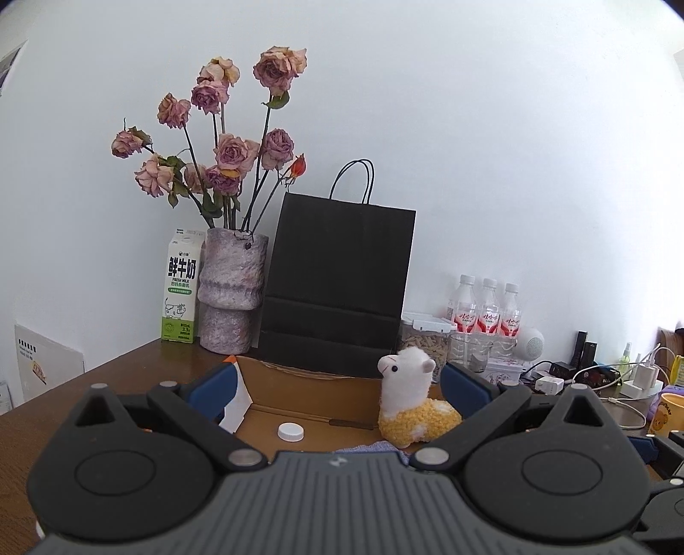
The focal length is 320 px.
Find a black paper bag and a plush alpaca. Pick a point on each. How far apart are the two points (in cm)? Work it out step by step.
Black paper bag: at (333, 297), depth ≈ 58.2 cm
Plush alpaca: at (409, 417), depth ≈ 33.5 cm
Gap in the image plane ≈ 15.7 cm
Depth gap = 58.2 - 33.5 = 24.7 cm
Total distance = √(gap in the image plane² + depth gap²) = √(15.7² + 24.7²) = 29.3 cm
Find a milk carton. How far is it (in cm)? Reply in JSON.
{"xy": [181, 282], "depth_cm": 59.3}
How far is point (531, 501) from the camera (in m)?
0.04
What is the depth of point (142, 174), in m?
0.45
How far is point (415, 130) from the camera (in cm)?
67.4
